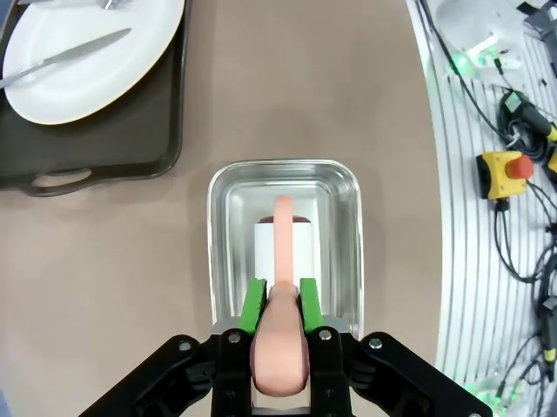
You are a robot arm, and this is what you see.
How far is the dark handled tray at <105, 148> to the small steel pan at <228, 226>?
15.6 cm
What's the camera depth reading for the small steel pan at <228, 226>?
30.0 cm
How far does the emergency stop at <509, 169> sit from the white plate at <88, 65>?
61.6 cm
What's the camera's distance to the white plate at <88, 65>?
28.0 cm
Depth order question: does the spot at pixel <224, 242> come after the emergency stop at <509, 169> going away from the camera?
no
